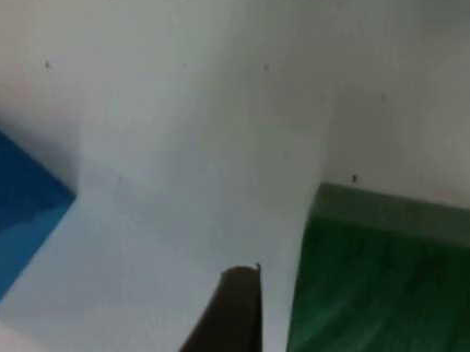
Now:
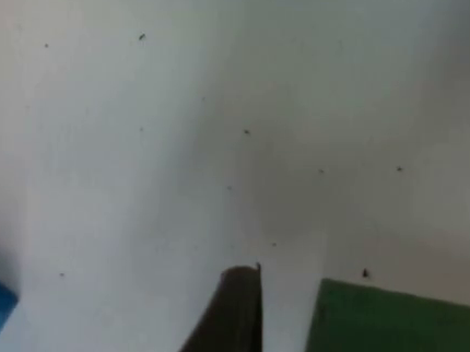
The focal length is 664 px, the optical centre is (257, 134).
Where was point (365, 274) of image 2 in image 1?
[354, 179]
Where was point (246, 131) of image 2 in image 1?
[264, 65]
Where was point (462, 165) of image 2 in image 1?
[431, 94]
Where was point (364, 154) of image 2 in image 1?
[356, 85]
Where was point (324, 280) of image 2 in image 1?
[322, 183]
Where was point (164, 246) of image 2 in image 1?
[196, 155]
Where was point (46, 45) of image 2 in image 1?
out of view
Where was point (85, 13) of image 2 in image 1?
out of view
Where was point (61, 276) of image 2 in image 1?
[113, 177]
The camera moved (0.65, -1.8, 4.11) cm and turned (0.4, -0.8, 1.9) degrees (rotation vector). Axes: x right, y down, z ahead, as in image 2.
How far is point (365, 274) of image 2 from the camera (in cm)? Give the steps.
Match in image 1: (354, 179)
Lens distortion: small
Corrected for the turn = (354, 179) rotated by (-0.4, 0.8, -1.9) degrees = (365, 180)
Disparity in y = 180 − 274 = -94 px
Pixels from centre = 180 − 134 = 46 px
Depth = (focal length × move down − pixels from centre × move ahead) ÷ disparity = (664 × (-1.8) − 46 × 4.11) ÷ (-94) = (-1195.2 − 189.06) ÷ (-94) = -1384.26 ÷ (-94) = 14.7 cm
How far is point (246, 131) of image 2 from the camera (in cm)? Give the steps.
Match in image 1: (264, 65)
Lens distortion: small
Corrected for the turn = (264, 65) rotated by (-0.4, 0.8, -1.9) degrees = (271, 69)
Disparity in y = 69 − 131 = -62 px
Pixels from centre = 69 − 134 = -65 px
Depth = (focal length × move down − pixels from centre × move ahead) ÷ disparity = (664 × (-1.8) − (-65) × 4.11) ÷ (-62) = (-1195.2 − (-267.15)) ÷ (-62) = -928.05 ÷ (-62) = 15.0 cm
